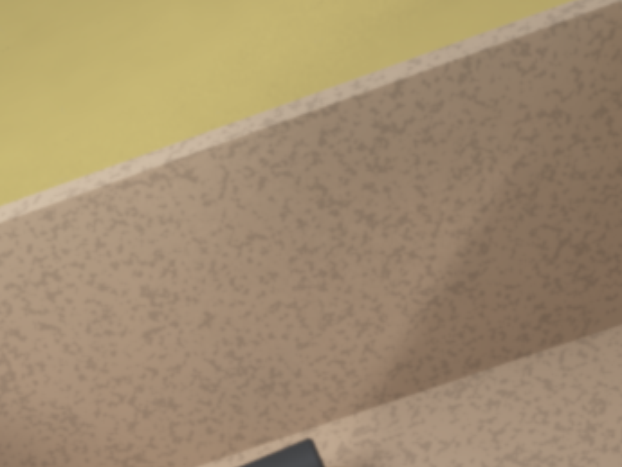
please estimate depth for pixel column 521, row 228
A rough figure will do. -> 56 cm
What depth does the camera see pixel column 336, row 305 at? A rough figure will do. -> 57 cm
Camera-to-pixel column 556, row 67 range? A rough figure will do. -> 52 cm
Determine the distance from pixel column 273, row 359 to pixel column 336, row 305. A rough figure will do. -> 4 cm
